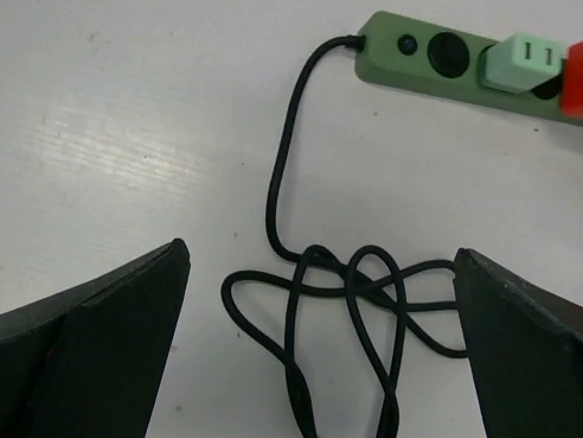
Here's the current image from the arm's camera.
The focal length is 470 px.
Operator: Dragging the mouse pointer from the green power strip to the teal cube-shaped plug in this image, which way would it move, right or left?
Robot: right
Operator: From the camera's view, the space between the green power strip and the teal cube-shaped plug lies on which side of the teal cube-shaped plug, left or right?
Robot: left
